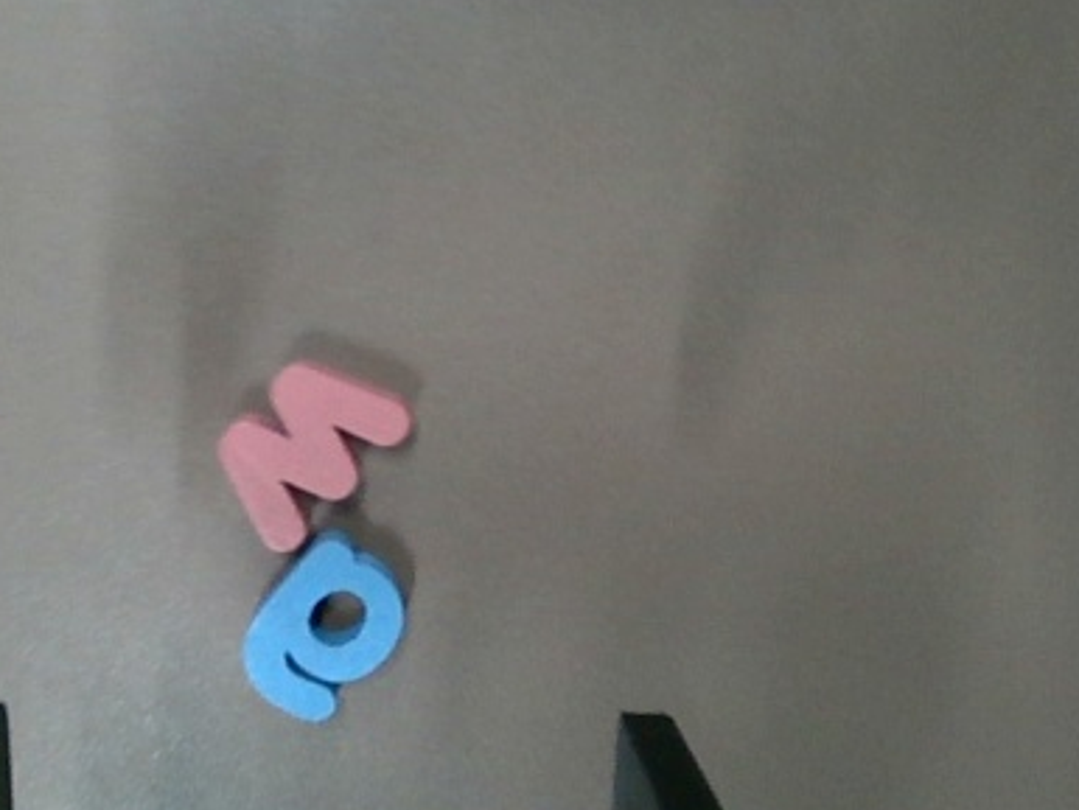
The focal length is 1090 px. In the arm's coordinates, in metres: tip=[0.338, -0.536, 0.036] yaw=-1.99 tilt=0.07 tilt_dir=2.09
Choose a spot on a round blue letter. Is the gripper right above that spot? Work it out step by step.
Round blue letter: at (326, 626)
Where the gripper would land: (333, 667)
Gap right in the image ≈ -0.002 m
Gap up in the image ≈ 0.006 m
Image right, in the arm's axes = (cos(yaw), sin(yaw)) = (cos(-1.99), sin(-1.99)) = (-0.407, -0.913)
Image up, in the arm's axes = (-sin(yaw), cos(yaw)) = (0.913, -0.407)
Move = gap right × image right + gap up × image up = -0.002 × (-0.407, -0.913) + 0.006 × (0.913, -0.407) = (0.006, -0.001) m
Goal = tip + move = (0.338, -0.536) + (0.006, -0.001) = (0.344, -0.537) m
Length of the move = √(0.006² + (-0.001)²) = 0.006 m
Lined up (within 0.02 m)? 0.006 < 0.02, so yes
